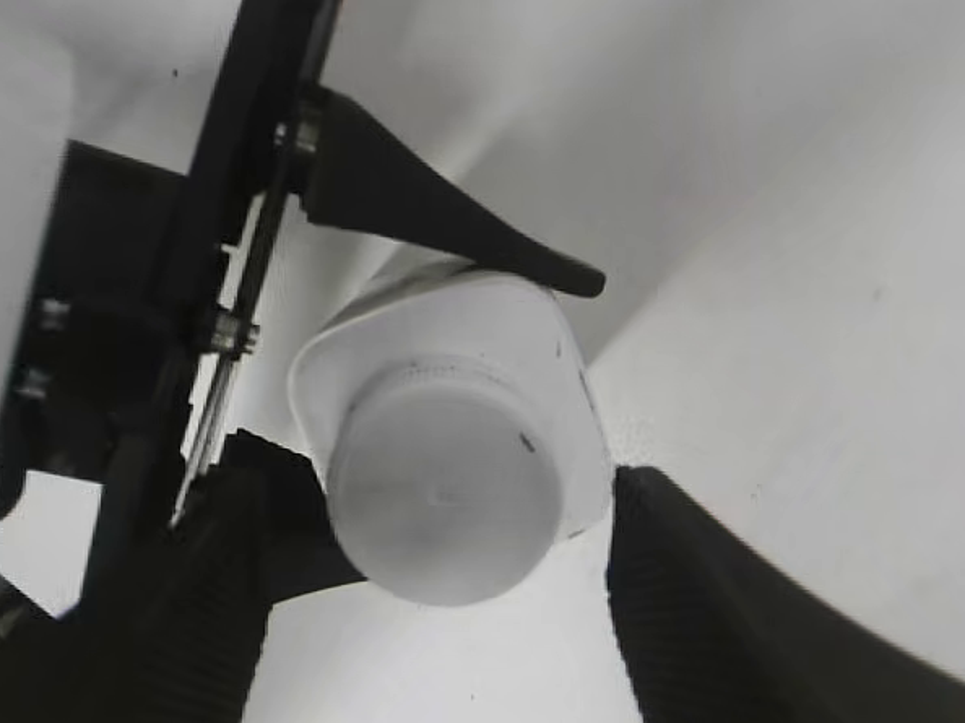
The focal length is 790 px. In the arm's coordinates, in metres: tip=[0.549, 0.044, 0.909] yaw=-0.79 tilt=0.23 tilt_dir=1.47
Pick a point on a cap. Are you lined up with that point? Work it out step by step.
Cap: at (441, 488)
Where the gripper would land: (446, 508)
Offset right in the image ~ -0.001 m
Offset up in the image ~ 0.004 m
Image right, in the arm's axes = (cos(yaw), sin(yaw)) = (cos(-0.79), sin(-0.79)) = (0.704, -0.710)
Image up, in the arm's axes = (-sin(yaw), cos(yaw)) = (0.710, 0.704)
Move = offset right * image right + offset up * image up = -0.001 * (0.704, -0.710) + 0.004 * (0.710, 0.704) = (0.002, 0.004) m
Target = tip + move = (0.549, 0.044) + (0.002, 0.004) = (0.551, 0.048) m
Distance to move = sqrt(0.002**2 + 0.004**2) = 0.004 m
Lined up (within 0.02 m)? 0.004 < 0.02, so yes
